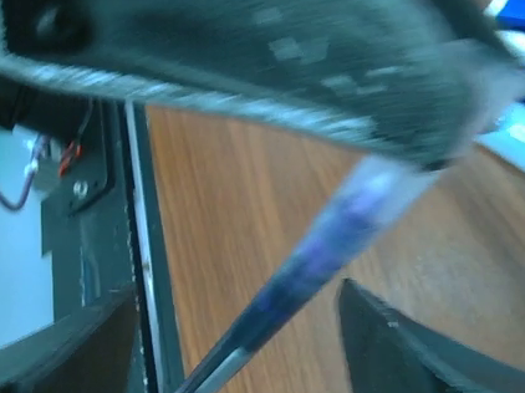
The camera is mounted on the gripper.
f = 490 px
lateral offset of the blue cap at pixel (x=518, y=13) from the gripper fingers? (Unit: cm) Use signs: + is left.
-13.0

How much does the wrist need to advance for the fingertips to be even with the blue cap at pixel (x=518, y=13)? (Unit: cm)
14.1

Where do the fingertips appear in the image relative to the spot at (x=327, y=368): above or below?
above

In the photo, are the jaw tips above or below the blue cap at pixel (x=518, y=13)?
below

